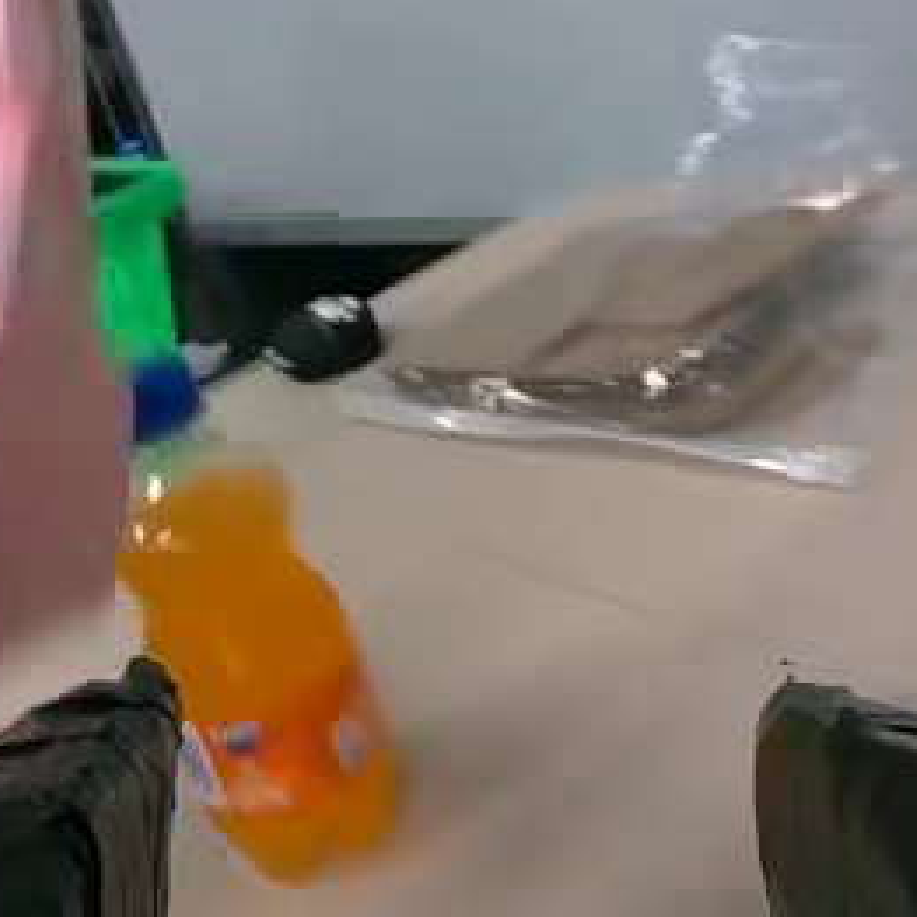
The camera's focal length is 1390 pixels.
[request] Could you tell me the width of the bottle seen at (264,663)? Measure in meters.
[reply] Around 0.051 m
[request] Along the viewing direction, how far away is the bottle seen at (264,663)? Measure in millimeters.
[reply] Around 355 mm
